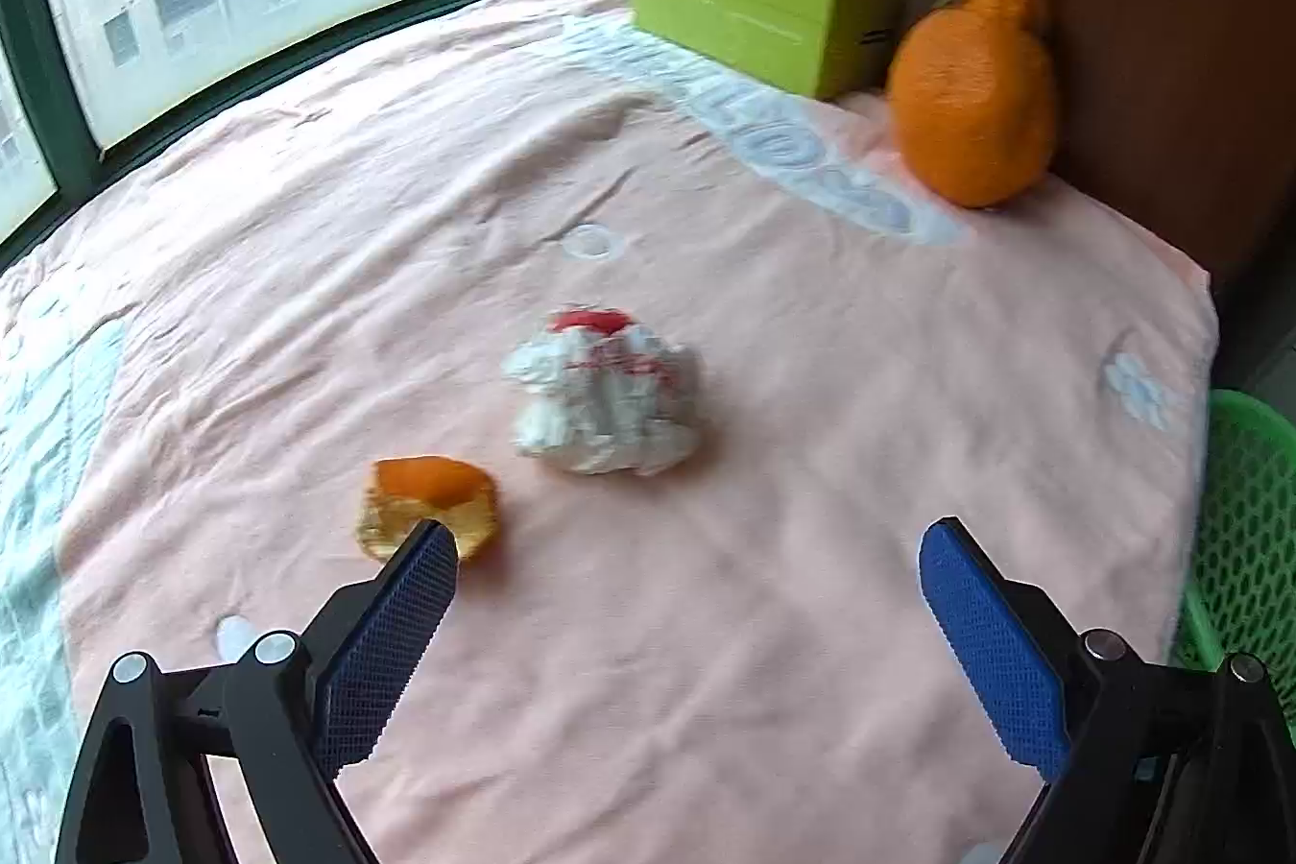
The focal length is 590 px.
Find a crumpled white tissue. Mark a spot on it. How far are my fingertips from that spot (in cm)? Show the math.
Where the fingertips would meet: at (682, 515), depth ~ 13.1 cm
Crumpled white tissue: at (605, 403), depth ~ 17.4 cm
Ahead = object depth - fingertip depth = 17.4 - 13.1 = 4.3 cm
Right of the fingertips ~ -2.3 cm
Down from the fingertips ~ -2.2 cm
Total distance = sqrt(ahead**2 + right**2 + down**2) = sqrt(4.3**2 + (-2.3)**2 + (-2.2)**2) = 5.3 cm
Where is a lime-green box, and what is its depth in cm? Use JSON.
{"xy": [768, 0], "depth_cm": 35.5}
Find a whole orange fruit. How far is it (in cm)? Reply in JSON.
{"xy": [973, 91], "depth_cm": 26.3}
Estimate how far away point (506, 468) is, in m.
0.199
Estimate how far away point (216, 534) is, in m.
0.168
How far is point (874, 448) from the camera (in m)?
0.211
